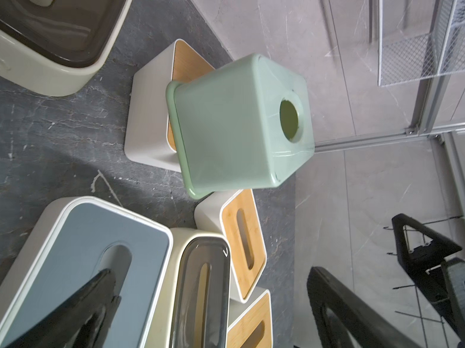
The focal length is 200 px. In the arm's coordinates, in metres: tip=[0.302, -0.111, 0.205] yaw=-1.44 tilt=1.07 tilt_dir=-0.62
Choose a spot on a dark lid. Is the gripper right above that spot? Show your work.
Dark lid: pixel (66, 30)
Going straight down, the gripper lands at: (96, 253)
Error right in the picture ~ -0.051 m
Error up in the picture ~ 0.171 m
Picture right, in the arm's axes = (cos(yaw), sin(yaw)) = (cos(-1.44), sin(-1.44)) = (0.130, -0.991)
Picture up, in the arm's axes = (-sin(yaw), cos(yaw)) = (0.991, 0.130)
Move = error right * picture right + error up * picture up = -0.051 * (0.130, -0.991) + 0.171 * (0.991, 0.130) = (0.163, 0.073) m
Target = tip + move = (0.302, -0.111) + (0.163, 0.073) = (0.465, -0.038) m
Distance to move = sqrt(0.163**2 + 0.073**2) = 0.179 m
Lined up (within 0.02 m)? 0.179 >= 0.02, so no
